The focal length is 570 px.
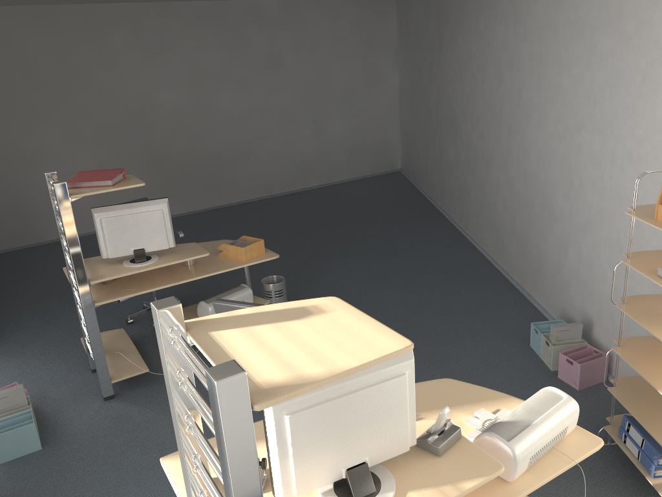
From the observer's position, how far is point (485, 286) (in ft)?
17.9

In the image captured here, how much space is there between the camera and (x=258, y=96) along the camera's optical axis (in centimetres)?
890

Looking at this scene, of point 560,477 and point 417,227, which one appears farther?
point 417,227

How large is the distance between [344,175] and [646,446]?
303 inches

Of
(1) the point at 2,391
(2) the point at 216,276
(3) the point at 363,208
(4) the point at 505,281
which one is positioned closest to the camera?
(1) the point at 2,391

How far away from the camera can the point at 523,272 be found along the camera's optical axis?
206 inches

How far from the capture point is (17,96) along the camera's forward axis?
7.22m

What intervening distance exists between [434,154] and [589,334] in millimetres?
4458

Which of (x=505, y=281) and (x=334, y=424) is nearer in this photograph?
(x=334, y=424)

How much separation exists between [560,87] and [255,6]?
18.6ft

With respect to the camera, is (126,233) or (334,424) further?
(126,233)

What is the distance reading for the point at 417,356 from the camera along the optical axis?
4318 mm

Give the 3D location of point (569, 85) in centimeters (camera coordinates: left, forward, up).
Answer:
(-169, 407, 115)

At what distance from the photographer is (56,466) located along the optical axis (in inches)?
134

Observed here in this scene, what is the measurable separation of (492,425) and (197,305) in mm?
3190

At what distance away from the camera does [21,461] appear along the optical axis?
11.4 ft

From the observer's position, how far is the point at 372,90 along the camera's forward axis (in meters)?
9.96

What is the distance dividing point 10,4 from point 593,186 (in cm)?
683

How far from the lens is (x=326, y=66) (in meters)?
9.37

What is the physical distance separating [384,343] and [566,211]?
3.24 metres

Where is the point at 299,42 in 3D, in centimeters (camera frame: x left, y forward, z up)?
(49, 903, 324)

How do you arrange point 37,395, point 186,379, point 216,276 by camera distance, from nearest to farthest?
point 186,379 < point 37,395 < point 216,276

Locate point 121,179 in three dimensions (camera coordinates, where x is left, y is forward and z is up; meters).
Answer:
(1.44, 3.95, 0.47)
